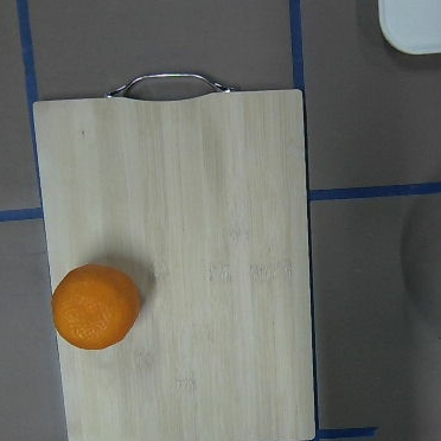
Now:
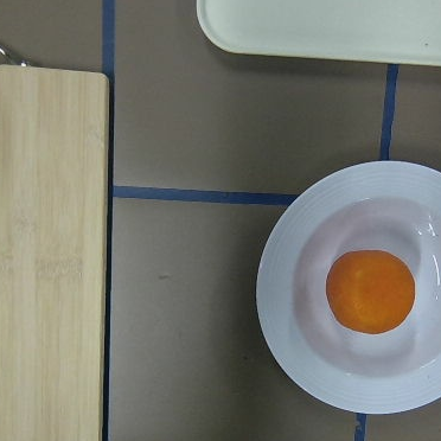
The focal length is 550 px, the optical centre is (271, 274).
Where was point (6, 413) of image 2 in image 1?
[232, 405]
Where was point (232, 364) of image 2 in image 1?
[429, 345]
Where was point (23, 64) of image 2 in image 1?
[227, 90]
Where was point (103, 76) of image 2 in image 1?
[299, 92]
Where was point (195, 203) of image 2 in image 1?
[385, 198]
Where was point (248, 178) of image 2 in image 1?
[433, 169]
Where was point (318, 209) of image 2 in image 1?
out of view
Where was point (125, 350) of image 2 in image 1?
[330, 340]
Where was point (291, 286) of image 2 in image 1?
out of view
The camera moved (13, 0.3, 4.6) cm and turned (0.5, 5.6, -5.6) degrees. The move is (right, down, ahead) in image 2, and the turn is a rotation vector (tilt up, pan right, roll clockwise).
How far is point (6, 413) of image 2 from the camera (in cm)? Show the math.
Same point in image 1: (232, 405)
Lens distortion: small
With the camera's turn undone = (232, 405) rotated by (-0.5, -5.6, 5.6) degrees = (164, 405)
Disparity in x = 164 - 6 = 158 px
Pixels from centre = 164 - 271 = -107 px
Depth = (focal length · move right - pixels from centre · move ahead) / disparity = (550 · 13 - (-107) · 4.6) / 158 = (7150 - (-492.2)) / 158 = 7642.2 / 158 = 48.4 cm
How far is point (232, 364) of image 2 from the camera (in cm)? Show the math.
Same point in image 1: (429, 345)
Lens distortion: small
With the camera's turn undone = (429, 345) rotated by (-0.5, -5.6, 5.6) degrees = (365, 360)
Disparity in x = 365 - 232 = 133 px
Pixels from centre = 365 - 271 = 94 px
Depth = (focal length · move right - pixels from centre · move ahead) / disparity = (550 · 13 - 94 · 4.6) / 133 = (7150 - 432.4) / 133 = 6717.6 / 133 = 50.5 cm
